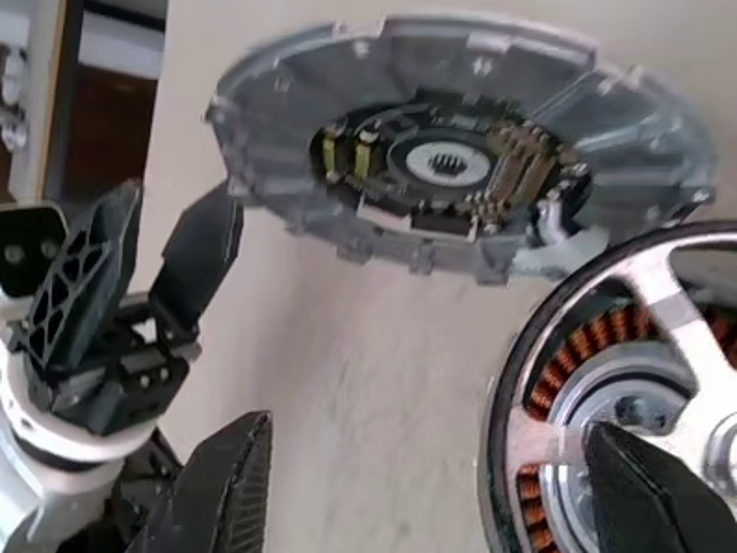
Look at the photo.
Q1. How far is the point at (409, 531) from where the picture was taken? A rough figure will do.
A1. 25 centimetres

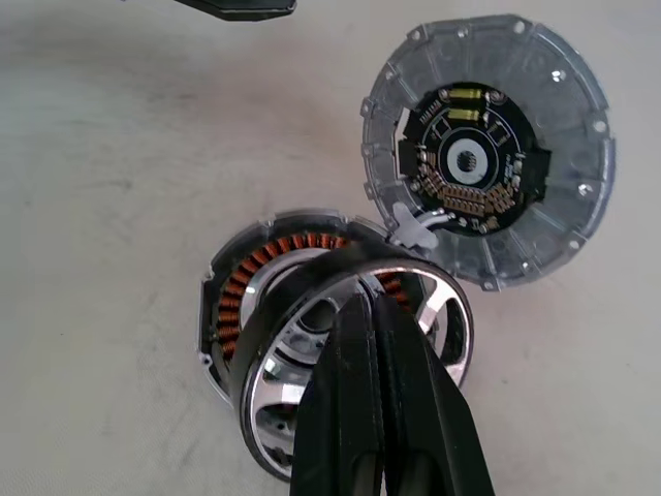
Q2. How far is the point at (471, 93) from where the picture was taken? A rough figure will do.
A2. 13 centimetres

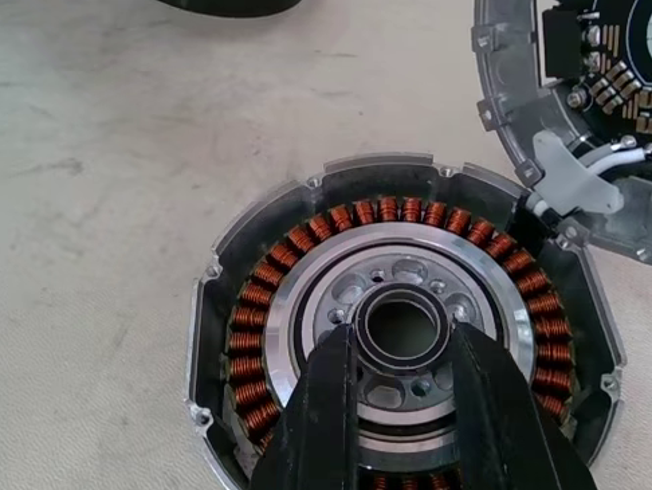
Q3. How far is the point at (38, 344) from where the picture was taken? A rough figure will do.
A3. 14 centimetres

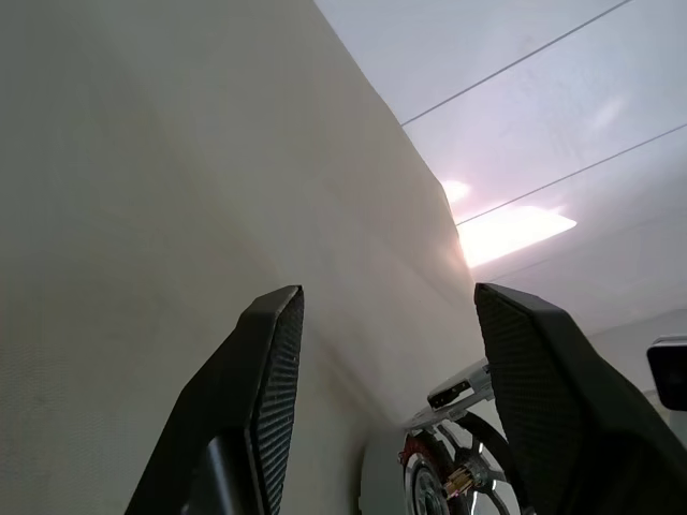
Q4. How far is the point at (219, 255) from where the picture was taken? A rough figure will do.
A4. 21 centimetres

